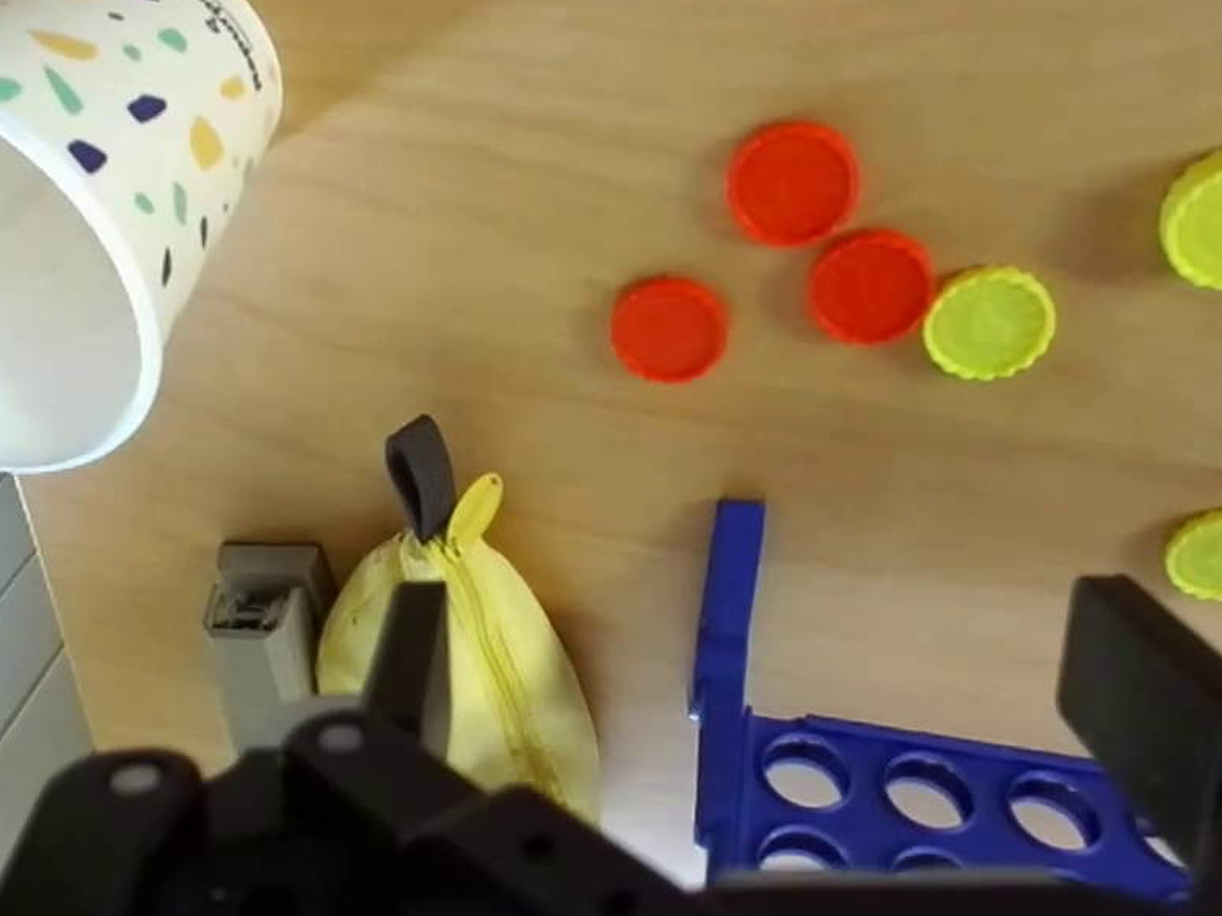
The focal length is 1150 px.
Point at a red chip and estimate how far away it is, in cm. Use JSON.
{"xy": [869, 284], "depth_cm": 29.8}
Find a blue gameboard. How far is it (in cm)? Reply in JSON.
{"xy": [989, 800], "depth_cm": 33.2}
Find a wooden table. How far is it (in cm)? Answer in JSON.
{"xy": [509, 74], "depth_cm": 28.3}
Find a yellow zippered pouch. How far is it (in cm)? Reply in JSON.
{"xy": [513, 673], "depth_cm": 38.3}
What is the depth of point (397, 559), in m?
0.362
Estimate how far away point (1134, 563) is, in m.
0.349
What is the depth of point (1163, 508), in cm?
33.4
